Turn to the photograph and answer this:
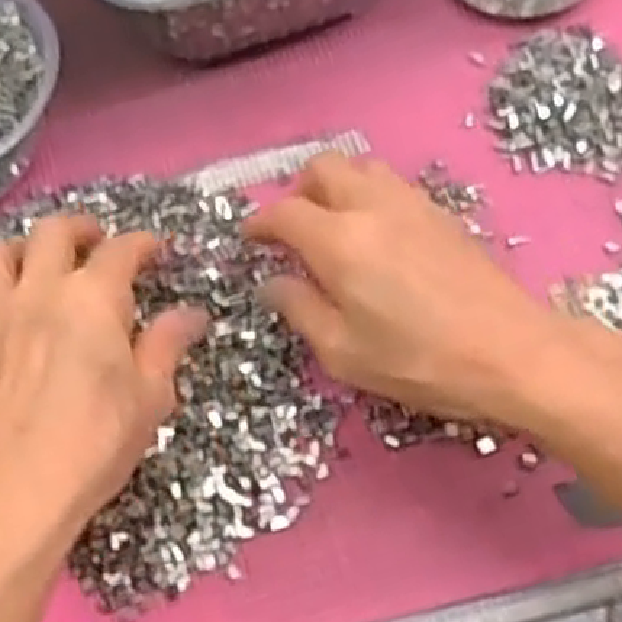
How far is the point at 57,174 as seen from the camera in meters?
0.51

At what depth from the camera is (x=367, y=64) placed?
1.757 feet

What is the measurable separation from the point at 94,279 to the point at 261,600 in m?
0.14

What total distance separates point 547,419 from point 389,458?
0.318 ft

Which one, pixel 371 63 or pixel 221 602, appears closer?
pixel 221 602

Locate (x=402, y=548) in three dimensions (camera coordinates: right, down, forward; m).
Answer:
(0.035, 0.091, 0.418)

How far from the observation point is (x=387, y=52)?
0.54 m

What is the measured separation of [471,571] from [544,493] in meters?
0.04

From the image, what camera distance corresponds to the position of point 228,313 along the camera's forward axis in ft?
1.51

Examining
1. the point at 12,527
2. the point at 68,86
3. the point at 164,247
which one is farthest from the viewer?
the point at 68,86

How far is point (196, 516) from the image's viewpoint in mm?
418

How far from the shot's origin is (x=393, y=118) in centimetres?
51.8

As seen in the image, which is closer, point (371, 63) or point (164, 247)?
point (164, 247)

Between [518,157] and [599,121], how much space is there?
4.1 cm

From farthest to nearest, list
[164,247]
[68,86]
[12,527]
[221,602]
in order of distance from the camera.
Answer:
1. [68,86]
2. [164,247]
3. [221,602]
4. [12,527]

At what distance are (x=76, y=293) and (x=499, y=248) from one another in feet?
0.64

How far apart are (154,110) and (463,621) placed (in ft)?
0.92

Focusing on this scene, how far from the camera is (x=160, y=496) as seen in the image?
419 millimetres

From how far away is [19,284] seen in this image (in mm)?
397

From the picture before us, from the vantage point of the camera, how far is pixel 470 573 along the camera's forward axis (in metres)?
0.41

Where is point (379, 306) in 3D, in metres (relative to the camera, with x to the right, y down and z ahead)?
(0.023, -0.002, 0.371)

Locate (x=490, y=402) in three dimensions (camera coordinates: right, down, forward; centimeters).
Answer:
(5.9, 3.0, 35.7)

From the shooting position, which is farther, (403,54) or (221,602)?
(403,54)
